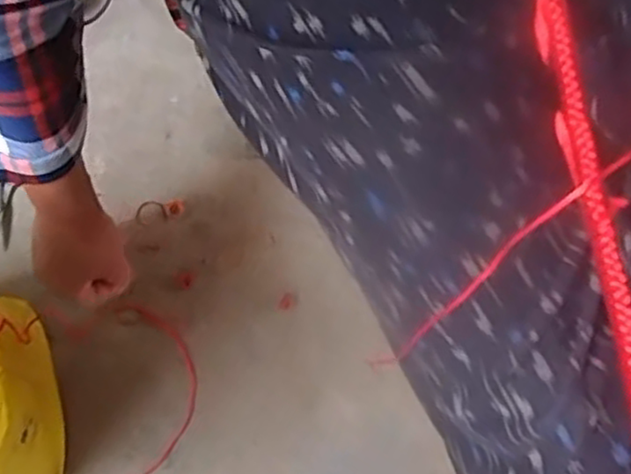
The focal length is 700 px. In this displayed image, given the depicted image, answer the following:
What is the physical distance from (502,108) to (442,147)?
0.131ft

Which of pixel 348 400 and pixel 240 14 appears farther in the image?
pixel 348 400

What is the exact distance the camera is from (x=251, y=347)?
656 millimetres

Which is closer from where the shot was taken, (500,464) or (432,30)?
(432,30)

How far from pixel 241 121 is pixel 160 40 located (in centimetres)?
34.8

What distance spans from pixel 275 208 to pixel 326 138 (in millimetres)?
330

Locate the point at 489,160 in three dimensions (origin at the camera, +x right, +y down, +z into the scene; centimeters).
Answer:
(8.9, -4.0, 37.3)

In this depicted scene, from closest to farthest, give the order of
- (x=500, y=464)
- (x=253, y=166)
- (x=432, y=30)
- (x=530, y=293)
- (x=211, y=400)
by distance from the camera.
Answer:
(x=432, y=30), (x=530, y=293), (x=500, y=464), (x=211, y=400), (x=253, y=166)

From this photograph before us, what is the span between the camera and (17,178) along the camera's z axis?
0.47 m

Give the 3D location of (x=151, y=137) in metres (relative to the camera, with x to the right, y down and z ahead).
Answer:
(-0.172, -0.104, 0.709)

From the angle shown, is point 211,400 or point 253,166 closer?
point 211,400

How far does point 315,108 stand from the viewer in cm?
36.7

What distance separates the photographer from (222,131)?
71.8 centimetres

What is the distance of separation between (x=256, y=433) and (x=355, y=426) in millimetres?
88

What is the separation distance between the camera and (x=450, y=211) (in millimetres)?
374

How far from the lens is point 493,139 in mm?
371

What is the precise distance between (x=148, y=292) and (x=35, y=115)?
265 mm

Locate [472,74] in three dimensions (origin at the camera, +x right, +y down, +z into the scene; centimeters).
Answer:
(7.7, -8.3, 36.0)

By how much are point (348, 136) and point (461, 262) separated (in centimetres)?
9.0

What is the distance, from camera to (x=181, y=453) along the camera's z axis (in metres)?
0.62

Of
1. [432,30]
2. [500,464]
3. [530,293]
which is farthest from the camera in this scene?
[500,464]

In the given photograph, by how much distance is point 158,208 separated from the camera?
0.69m

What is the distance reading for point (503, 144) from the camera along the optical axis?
375 mm
